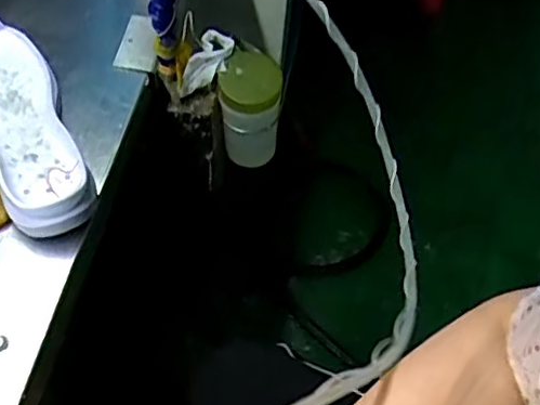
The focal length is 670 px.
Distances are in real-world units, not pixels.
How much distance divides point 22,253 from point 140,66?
254 mm

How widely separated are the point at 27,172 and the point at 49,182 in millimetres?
25

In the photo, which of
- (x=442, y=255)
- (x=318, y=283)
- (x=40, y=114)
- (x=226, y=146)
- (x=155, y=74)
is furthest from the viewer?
(x=442, y=255)

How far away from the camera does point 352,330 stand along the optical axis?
1.45 metres

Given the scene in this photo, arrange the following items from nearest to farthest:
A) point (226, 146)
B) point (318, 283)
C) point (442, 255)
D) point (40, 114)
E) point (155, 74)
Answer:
point (40, 114), point (155, 74), point (226, 146), point (318, 283), point (442, 255)

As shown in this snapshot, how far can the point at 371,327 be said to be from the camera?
148.5 cm

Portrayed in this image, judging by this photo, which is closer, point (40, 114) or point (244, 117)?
point (40, 114)

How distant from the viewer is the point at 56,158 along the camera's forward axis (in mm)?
628

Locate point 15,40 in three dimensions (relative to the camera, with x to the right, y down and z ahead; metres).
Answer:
(-0.271, -0.173, 0.704)

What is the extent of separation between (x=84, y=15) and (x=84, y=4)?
0.62 inches

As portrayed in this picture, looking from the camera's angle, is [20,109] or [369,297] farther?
[369,297]

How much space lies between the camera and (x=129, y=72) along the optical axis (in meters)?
0.73

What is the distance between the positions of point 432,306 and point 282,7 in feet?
2.47

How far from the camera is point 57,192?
24.07 inches

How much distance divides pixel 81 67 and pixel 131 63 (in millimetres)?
56

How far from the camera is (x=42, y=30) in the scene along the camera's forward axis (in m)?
0.77

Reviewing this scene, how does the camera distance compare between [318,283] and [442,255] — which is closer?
[318,283]

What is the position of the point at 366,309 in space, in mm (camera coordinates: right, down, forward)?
(211, 234, 1483)

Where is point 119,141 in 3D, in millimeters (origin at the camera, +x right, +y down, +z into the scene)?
(-152, -62, 672)

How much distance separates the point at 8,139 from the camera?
2.131ft

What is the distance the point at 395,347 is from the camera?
0.40 m

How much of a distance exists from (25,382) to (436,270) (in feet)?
4.40

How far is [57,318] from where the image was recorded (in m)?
0.58
